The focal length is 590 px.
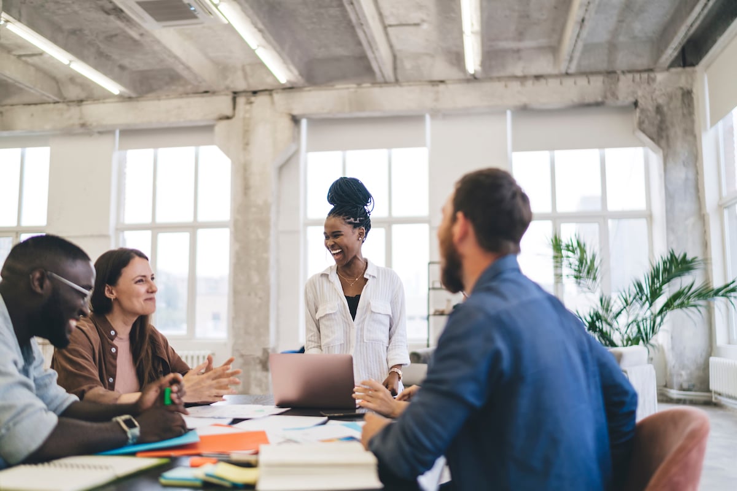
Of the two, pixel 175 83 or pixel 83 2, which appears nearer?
pixel 83 2

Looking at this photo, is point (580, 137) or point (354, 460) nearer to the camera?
point (354, 460)

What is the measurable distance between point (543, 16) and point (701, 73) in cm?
229

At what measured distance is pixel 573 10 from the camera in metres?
6.31

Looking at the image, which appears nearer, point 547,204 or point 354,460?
point 354,460

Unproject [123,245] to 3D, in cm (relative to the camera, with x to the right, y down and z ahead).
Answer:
(-386, 0, 927)

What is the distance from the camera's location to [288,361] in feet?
7.39

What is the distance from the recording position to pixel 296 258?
8.64 m

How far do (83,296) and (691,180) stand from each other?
7.84m

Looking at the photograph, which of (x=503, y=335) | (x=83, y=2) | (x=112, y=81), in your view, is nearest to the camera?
(x=503, y=335)

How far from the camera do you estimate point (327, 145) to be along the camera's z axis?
8.81m

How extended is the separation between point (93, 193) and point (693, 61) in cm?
889

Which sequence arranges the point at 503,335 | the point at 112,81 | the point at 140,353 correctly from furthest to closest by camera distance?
1. the point at 112,81
2. the point at 140,353
3. the point at 503,335

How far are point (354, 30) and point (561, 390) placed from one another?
7103mm

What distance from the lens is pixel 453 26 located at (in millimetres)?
7410

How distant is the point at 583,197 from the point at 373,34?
382 cm

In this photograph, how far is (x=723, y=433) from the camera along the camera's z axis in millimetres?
5473

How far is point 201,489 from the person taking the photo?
1.25 meters

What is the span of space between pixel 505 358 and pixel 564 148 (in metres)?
7.67

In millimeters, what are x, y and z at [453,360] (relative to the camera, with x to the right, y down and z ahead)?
(170, 231, 1180)

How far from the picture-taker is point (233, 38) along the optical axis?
7.73 m

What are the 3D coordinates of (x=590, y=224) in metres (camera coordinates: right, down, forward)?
(3.15, -0.30, 8.35)

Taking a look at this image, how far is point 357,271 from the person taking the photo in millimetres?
2904
